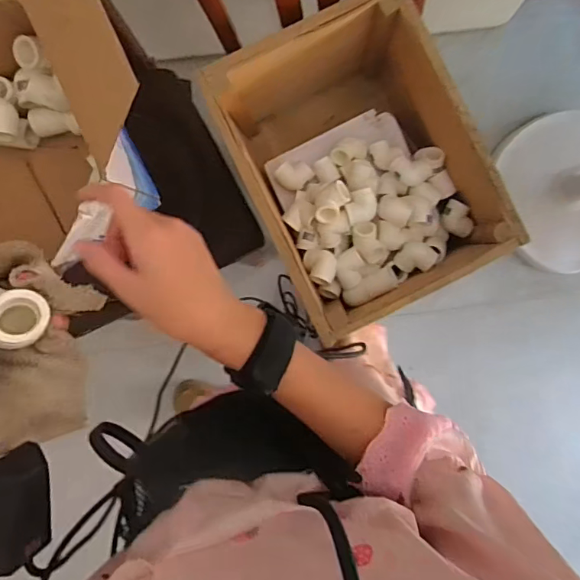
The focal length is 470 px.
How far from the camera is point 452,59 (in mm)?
1179

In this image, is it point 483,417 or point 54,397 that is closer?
point 54,397

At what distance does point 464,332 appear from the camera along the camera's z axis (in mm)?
1392

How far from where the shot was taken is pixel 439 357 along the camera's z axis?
1479 mm

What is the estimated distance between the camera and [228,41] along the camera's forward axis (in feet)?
2.077

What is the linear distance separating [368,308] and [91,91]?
43.8cm

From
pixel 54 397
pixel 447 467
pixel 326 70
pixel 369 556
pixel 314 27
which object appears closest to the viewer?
pixel 369 556

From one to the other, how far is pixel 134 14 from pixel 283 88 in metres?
0.398

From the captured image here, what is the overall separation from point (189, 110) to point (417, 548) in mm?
758

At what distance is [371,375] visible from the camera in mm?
558

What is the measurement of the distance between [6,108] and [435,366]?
1319 millimetres

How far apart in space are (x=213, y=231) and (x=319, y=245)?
0.227 meters

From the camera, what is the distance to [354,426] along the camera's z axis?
0.329m

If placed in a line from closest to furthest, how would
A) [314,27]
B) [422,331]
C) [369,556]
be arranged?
[369,556] < [314,27] < [422,331]

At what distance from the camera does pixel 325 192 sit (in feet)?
2.157

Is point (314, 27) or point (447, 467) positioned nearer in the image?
point (447, 467)

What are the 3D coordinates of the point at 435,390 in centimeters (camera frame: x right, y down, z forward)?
(47.1, 31.5, 151.0)

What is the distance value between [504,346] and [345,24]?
104.3cm

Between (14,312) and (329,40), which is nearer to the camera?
(14,312)

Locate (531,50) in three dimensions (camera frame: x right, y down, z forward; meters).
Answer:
(0.784, -0.772, 1.355)

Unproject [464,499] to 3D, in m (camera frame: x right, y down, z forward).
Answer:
(0.101, 0.118, 0.276)

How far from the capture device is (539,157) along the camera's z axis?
1281 millimetres

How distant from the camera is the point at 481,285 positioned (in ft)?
4.205
